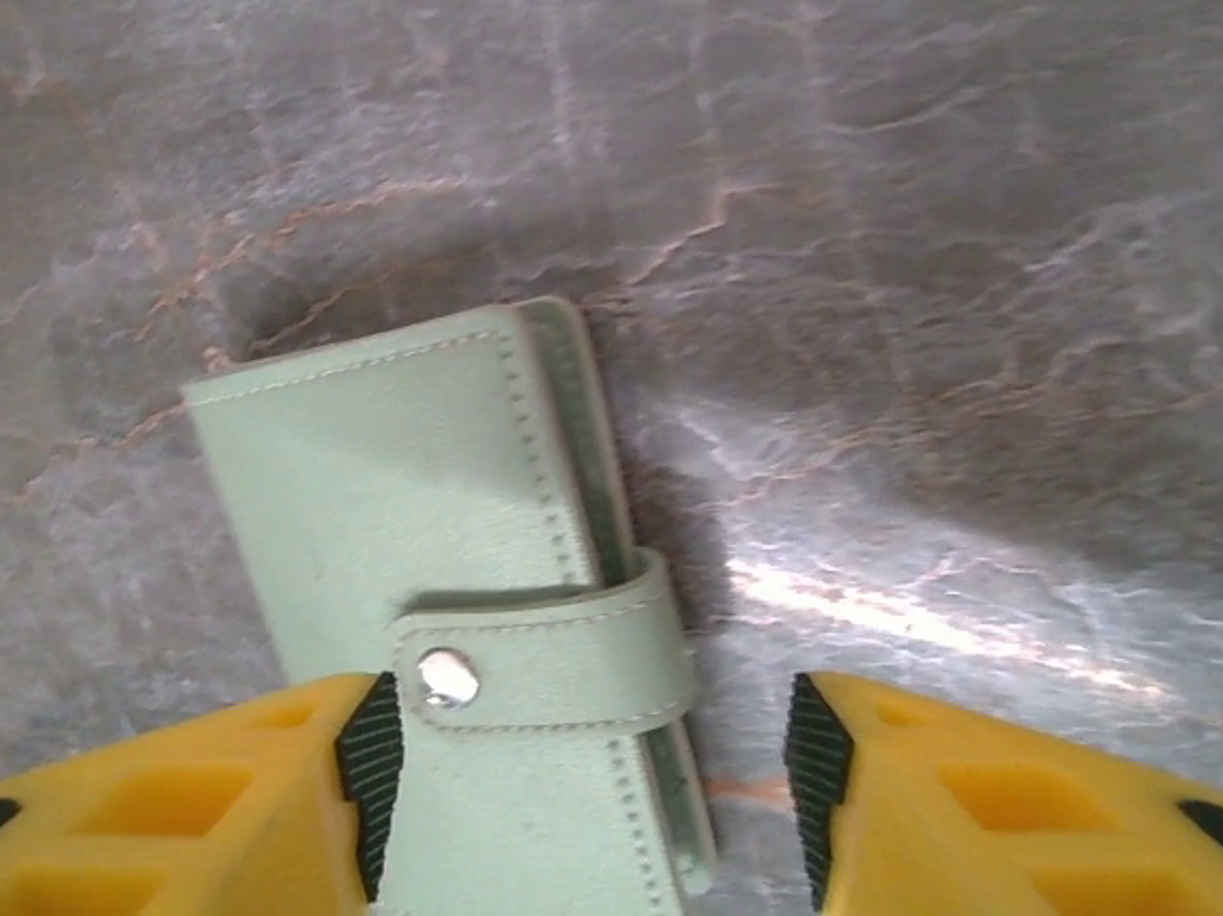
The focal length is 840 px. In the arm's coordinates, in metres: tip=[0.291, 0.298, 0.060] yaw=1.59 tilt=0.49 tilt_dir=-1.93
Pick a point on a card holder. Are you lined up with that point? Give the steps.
Card holder: at (410, 498)
Going straight down, the gripper lands at: (687, 587)
Offset right in the picture ≈ -0.039 m
Offset up in the picture ≈ 0.010 m
Picture right, in the arm's axes = (cos(yaw), sin(yaw)) = (cos(1.59), sin(1.59)) = (-0.019, 1.000)
Picture up, in the arm's axes = (-sin(yaw), cos(yaw)) = (-1.000, -0.019)
Move = offset right * picture right + offset up * picture up = -0.039 * (-0.019, 1.000) + 0.010 * (-1.000, -0.019) = (-0.009, -0.039) m
New position = tip + move = (0.291, 0.298) + (-0.009, -0.039) = (0.282, 0.259) m
Distance to move = sqrt((-0.009)^2 + (-0.039)^2) = 0.040 m
Lined up (within 0.02 m)? 0.040 >= 0.02, so no
